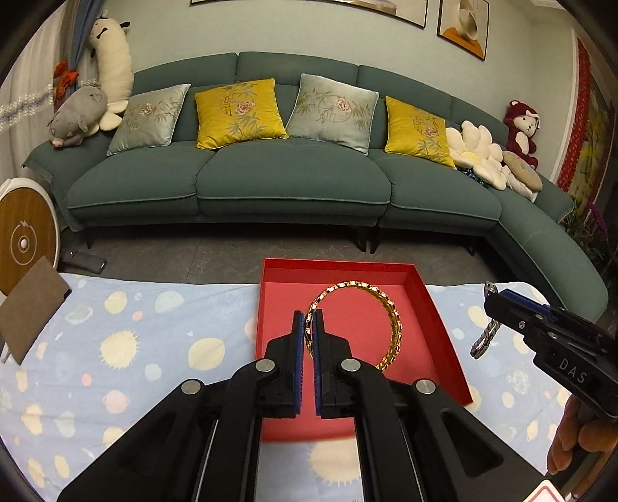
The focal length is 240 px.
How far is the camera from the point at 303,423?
0.705 ft

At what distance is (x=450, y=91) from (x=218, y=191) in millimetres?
1717

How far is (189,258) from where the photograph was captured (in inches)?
36.71

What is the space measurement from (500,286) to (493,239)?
810mm

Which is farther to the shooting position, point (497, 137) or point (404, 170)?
point (497, 137)

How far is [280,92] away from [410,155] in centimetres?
75.7

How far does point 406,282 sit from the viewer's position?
1.250 ft

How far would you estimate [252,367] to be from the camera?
3.10 inches

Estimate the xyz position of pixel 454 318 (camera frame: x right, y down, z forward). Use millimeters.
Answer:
(244, 101, 347)

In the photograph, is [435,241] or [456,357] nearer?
[456,357]

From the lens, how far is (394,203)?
0.851 meters

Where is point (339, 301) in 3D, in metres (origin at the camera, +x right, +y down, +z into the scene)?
(0.044, 0.063, 0.356)

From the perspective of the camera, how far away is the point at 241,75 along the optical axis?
1.015m

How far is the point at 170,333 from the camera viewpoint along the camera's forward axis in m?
0.272

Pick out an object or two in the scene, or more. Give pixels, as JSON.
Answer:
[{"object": "gold bracelet", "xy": [390, 324]}]

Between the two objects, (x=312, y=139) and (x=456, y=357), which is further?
(x=312, y=139)

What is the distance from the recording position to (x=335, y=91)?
3.189 feet

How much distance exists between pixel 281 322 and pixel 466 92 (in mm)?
2008
